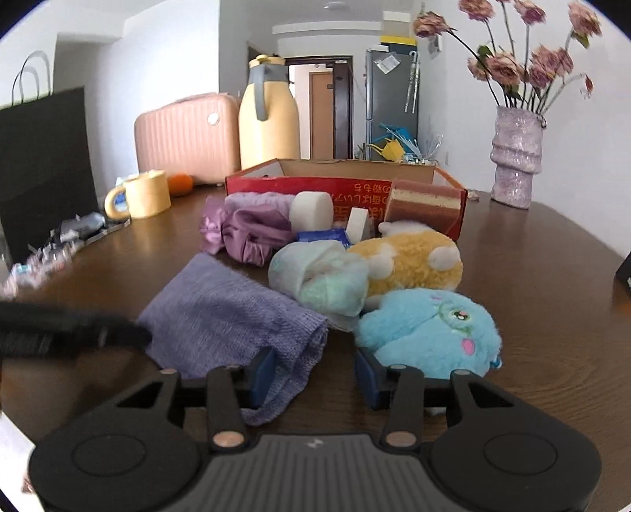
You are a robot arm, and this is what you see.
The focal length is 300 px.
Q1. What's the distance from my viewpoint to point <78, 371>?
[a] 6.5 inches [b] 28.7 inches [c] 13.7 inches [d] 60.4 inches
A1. a

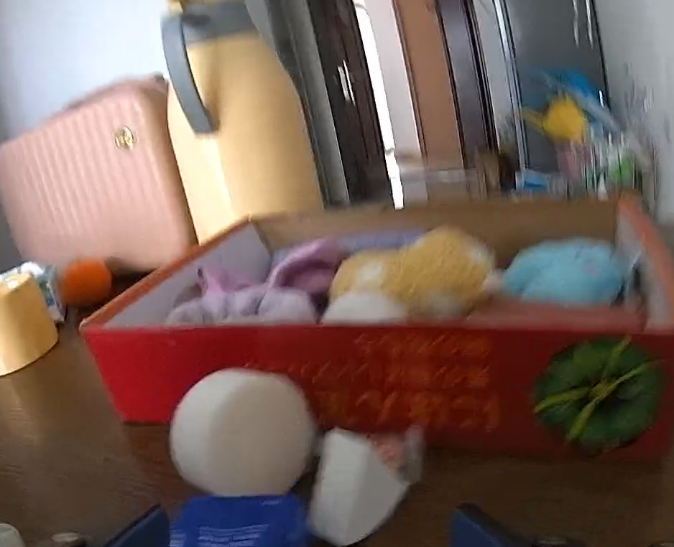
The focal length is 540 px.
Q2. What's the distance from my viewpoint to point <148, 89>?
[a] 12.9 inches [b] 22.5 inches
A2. b

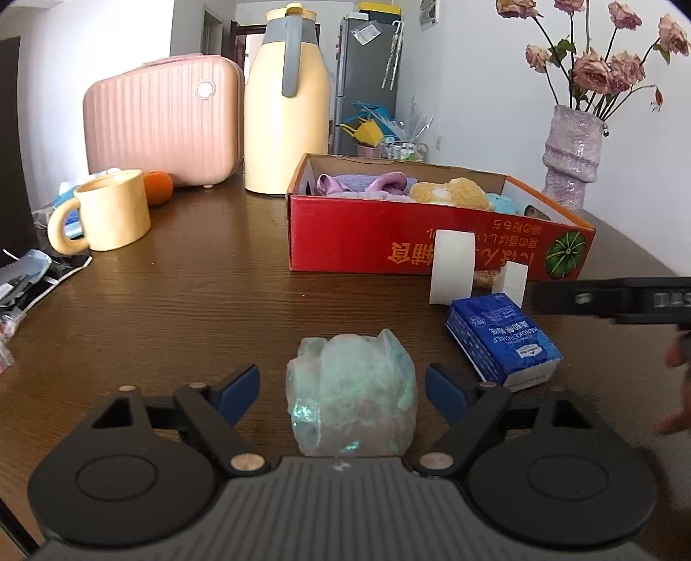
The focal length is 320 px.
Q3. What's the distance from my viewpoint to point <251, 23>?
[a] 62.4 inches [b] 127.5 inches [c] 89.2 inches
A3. b

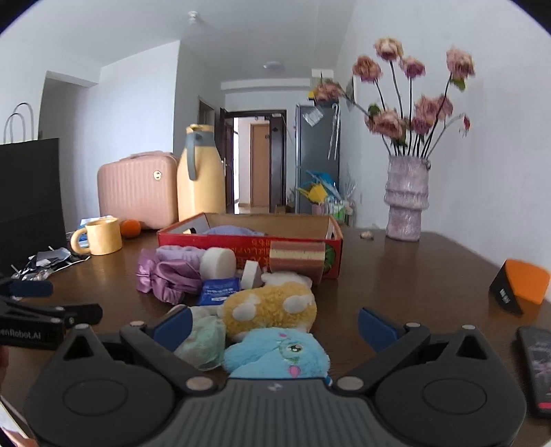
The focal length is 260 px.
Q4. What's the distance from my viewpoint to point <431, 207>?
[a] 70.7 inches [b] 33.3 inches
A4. b

